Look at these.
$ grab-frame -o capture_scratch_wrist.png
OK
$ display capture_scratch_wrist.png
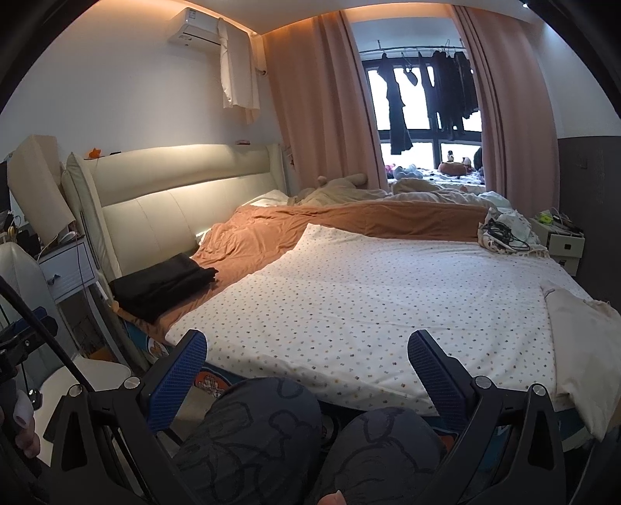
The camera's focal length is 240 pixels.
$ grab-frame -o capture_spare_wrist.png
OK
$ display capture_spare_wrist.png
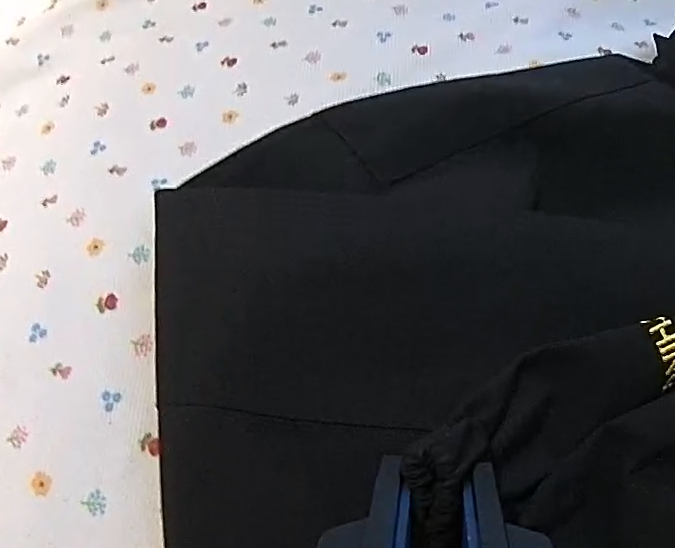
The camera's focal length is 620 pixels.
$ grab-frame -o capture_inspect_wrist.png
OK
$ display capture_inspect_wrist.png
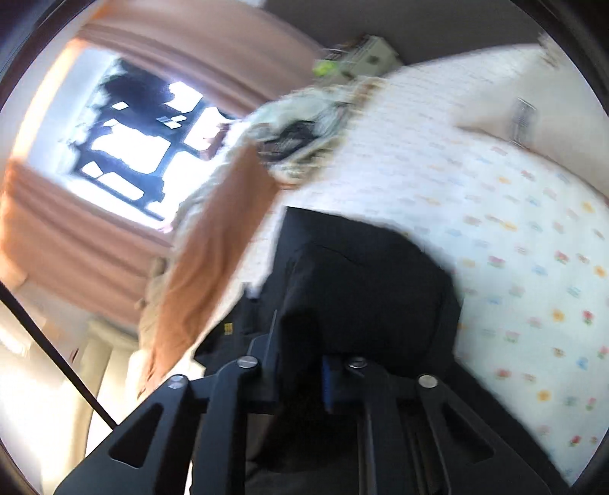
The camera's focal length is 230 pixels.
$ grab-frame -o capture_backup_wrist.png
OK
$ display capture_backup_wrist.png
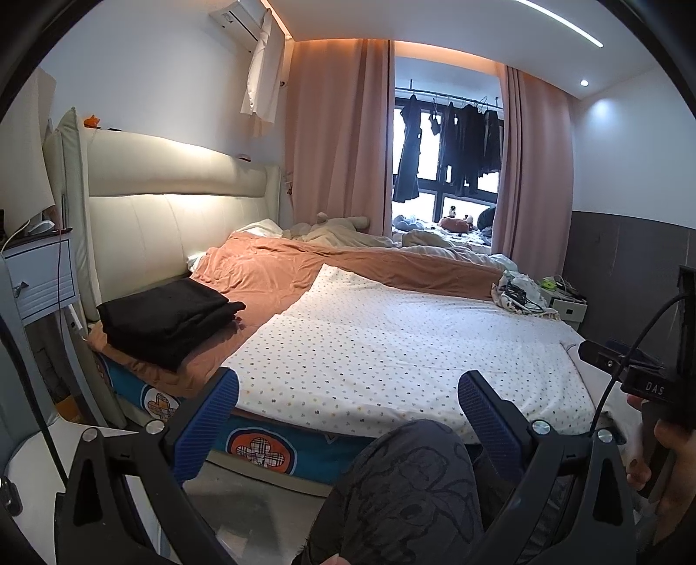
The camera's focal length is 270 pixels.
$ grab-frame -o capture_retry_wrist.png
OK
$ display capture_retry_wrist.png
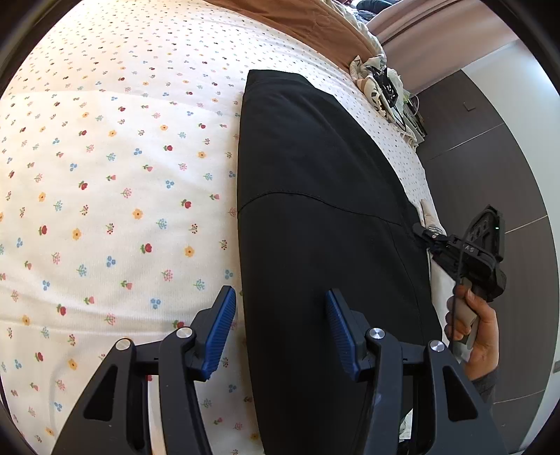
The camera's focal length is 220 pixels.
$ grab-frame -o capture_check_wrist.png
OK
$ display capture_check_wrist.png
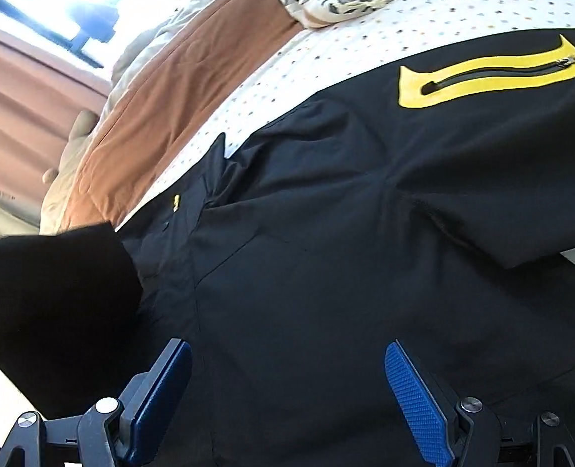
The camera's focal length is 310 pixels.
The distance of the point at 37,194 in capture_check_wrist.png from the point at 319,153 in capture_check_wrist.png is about 174 centimetres.
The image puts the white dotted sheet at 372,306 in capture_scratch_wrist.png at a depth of 59 centimetres.
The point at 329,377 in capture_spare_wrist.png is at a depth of 16 centimetres.
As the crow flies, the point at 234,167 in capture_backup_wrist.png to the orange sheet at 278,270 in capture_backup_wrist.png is 80 centimetres.
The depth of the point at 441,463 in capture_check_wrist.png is 5 centimetres.
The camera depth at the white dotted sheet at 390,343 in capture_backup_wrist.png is 70 centimetres.
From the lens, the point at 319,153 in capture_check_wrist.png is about 24 centimetres away.
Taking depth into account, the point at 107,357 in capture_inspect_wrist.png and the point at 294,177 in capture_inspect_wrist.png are 178 centimetres apart.
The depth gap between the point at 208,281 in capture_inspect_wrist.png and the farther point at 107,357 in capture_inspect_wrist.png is 44 centimetres.
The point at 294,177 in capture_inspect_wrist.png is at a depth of 59 centimetres.
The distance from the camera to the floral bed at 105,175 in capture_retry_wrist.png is 12 centimetres.
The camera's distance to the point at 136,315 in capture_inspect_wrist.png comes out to 158 centimetres.
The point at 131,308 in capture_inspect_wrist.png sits 156 centimetres from the camera.
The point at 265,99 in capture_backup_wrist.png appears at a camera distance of 130 centimetres.
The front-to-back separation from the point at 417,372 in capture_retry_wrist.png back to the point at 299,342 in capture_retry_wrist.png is 5 centimetres.
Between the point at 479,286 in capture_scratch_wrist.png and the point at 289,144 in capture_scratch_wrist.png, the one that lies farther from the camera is the point at 289,144 in capture_scratch_wrist.png.
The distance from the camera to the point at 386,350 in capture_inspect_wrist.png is 11 centimetres.
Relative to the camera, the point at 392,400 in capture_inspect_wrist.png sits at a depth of 6 centimetres.
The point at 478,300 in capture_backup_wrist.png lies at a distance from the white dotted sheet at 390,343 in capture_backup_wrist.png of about 68 centimetres.
